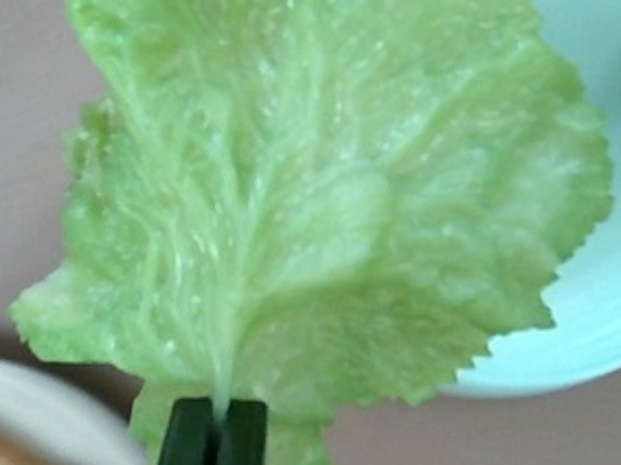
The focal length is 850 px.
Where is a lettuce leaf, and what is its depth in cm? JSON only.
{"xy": [341, 163], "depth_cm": 15.4}
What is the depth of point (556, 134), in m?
0.16
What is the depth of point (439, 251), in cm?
15.6
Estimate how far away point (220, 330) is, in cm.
15.2
